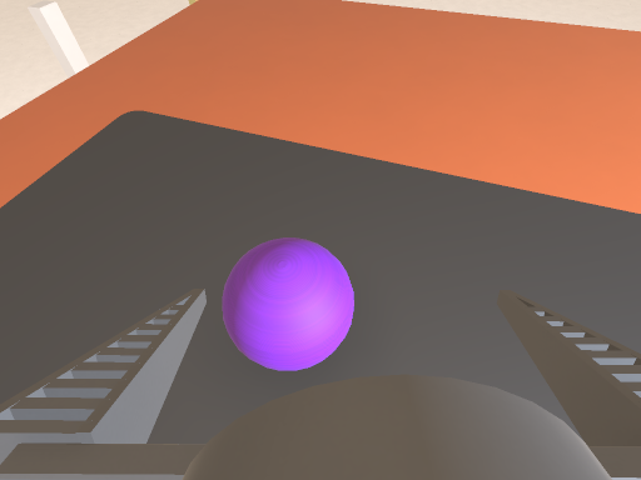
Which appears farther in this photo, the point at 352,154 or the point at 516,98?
the point at 516,98

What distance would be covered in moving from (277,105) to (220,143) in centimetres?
8.0

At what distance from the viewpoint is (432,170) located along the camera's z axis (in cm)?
29.6

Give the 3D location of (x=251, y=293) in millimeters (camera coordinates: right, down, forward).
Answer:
(-30, 23, 152)

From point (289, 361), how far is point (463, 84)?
1.195ft

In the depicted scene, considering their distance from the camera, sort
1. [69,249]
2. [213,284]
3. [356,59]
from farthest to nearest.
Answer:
[356,59] > [69,249] > [213,284]

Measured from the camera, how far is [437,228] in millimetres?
255

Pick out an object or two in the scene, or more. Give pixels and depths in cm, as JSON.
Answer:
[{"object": "ball", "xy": [288, 304], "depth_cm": 14.8}]

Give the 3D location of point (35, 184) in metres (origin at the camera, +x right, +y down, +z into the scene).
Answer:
(-0.238, -0.046, 0.294)

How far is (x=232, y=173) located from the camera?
298 millimetres

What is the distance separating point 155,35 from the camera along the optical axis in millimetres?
486

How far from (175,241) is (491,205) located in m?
0.236

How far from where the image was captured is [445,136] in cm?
32.6

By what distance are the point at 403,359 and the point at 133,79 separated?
421mm

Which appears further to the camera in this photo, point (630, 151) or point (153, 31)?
point (153, 31)

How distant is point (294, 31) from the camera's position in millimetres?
486

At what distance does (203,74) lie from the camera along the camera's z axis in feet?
1.351

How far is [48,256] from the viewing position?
0.245 meters
